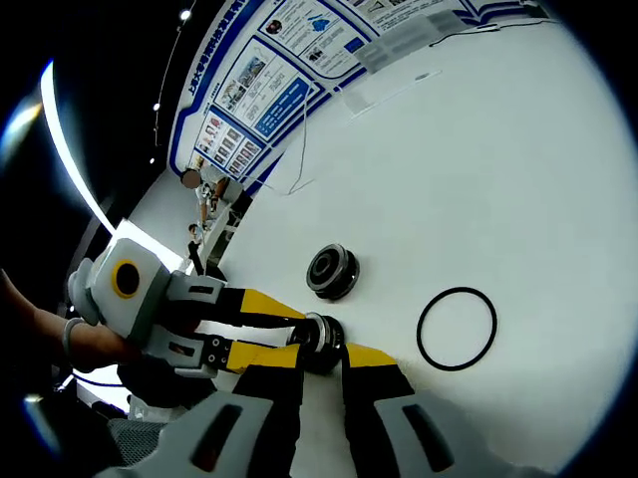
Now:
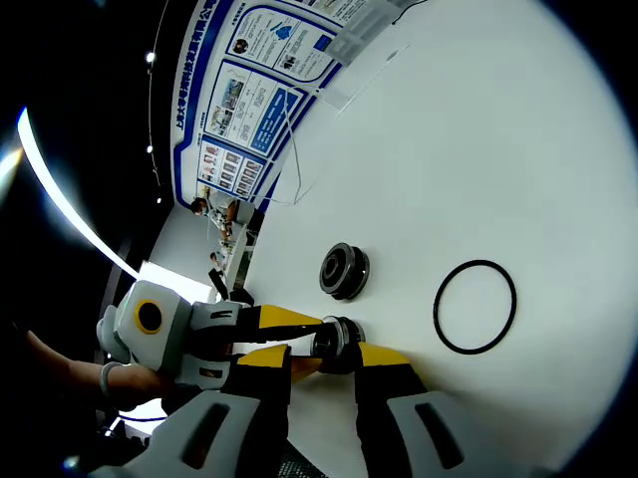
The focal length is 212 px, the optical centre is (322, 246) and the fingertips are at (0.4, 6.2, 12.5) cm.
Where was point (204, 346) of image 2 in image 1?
[177, 319]
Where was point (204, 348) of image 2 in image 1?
[176, 321]
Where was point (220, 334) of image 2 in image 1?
[196, 309]
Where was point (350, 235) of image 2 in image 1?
[344, 238]
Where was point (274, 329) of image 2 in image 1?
[256, 315]
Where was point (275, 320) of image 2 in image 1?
[258, 306]
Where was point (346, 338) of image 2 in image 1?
[328, 337]
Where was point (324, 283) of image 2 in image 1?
[311, 279]
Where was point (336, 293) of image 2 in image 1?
[322, 291]
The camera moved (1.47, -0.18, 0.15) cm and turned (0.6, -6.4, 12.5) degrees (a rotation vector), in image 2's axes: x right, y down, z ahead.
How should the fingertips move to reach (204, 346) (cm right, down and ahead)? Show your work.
Same point in image 1: (177, 319)
Lens distortion: large, but it has little effect on this depth
Corrected for the turn = (177, 319) rotated by (-0.6, 6.4, -12.5) degrees = (227, 342)
Shift in x = 227 − 204 = 23 px
Pixels from centre = 227 − 322 = -95 px
Depth = (focal length × move right − pixels from centre × move ahead) / shift = (212 × 1.47 − (-95) × 0.15) / 23 = (311.64 − (-14.25)) / 23 = 325.89 / 23 = 14.2 cm
Right of the camera ≈ -9.8 cm
Down from the camera ≈ 8.3 cm
From the fingertips = (right, down, depth) − fingertips = (-9.8, 8.3, 14.2) − (0.4, 6.2, 12.5) = (-10.2, 2.1, 1.7) cm
Would closing now pinch that exact spot? no
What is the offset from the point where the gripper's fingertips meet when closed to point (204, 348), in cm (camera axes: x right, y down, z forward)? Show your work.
Same point in image 1: (176, 321)
Lens distortion: too large to triangulate
Depth ≈ 15.2 cm
Right of the camera ≈ -10.6 cm
Down from the camera ≈ 9.1 cm
From the fingertips = (right, down, depth) − fingertips = (-10.6, 9.1, 15.2) − (0.4, 6.2, 12.5) = (-11.0, 2.9, 2.7) cm
Would closing now pinch that exact spot? no
